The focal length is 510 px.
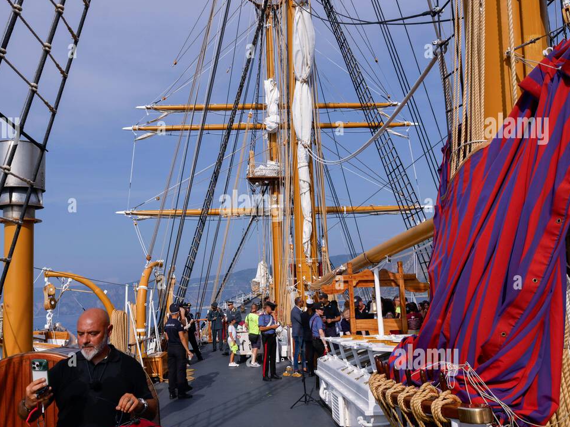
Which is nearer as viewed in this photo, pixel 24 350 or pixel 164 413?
pixel 24 350

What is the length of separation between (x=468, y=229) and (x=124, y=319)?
651cm

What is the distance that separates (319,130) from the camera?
11430 millimetres

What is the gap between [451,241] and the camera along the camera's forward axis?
290cm

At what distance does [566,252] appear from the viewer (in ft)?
8.97

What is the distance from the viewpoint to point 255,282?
25.7m

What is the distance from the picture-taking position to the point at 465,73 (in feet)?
11.1

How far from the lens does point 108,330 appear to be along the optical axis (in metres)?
2.28

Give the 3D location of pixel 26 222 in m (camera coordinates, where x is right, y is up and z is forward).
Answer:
(-1.74, -0.06, 3.35)

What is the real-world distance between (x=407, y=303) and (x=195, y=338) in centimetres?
534

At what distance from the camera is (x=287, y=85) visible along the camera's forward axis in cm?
1205

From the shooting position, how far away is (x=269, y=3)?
630 inches

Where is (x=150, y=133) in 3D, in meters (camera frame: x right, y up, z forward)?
(-6.65, 3.94, 25.18)

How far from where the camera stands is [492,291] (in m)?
2.46

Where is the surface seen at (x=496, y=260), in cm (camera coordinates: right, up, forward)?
(99, -22, 249)

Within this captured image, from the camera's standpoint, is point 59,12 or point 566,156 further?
point 59,12

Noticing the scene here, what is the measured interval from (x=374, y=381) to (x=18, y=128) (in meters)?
2.61

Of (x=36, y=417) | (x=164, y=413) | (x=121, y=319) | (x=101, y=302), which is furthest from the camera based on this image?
(x=101, y=302)

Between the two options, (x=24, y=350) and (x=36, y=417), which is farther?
(x=24, y=350)

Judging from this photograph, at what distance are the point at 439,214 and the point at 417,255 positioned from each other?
3.39m

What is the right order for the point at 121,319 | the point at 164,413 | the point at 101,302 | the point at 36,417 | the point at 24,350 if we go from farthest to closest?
1. the point at 101,302
2. the point at 121,319
3. the point at 164,413
4. the point at 24,350
5. the point at 36,417

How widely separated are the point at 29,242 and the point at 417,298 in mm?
7495

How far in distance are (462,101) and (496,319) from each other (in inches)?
62.4
